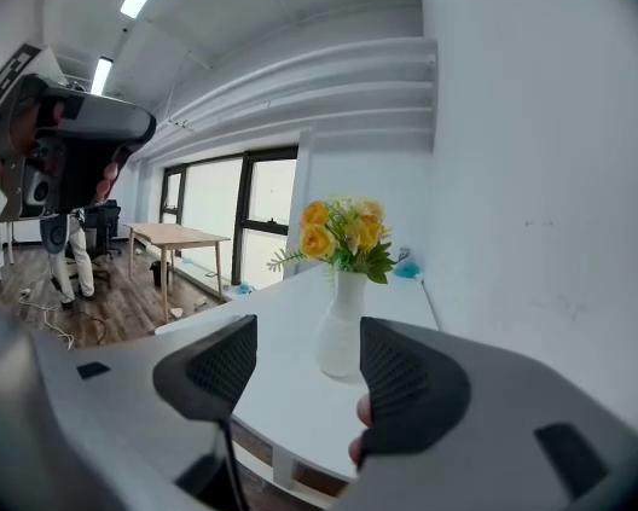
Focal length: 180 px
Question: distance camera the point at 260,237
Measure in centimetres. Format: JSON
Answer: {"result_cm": 211}

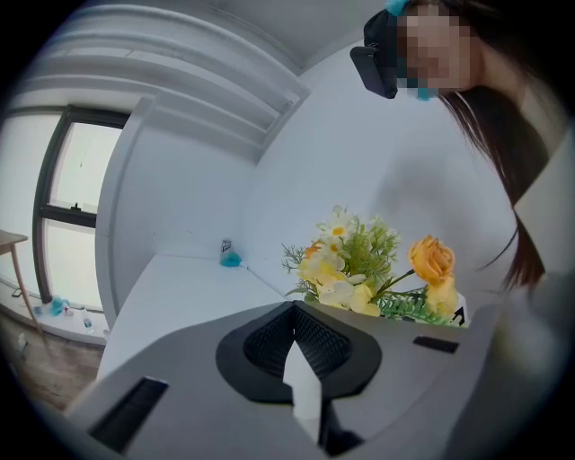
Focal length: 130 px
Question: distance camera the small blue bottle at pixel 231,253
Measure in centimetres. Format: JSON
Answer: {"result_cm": 97}

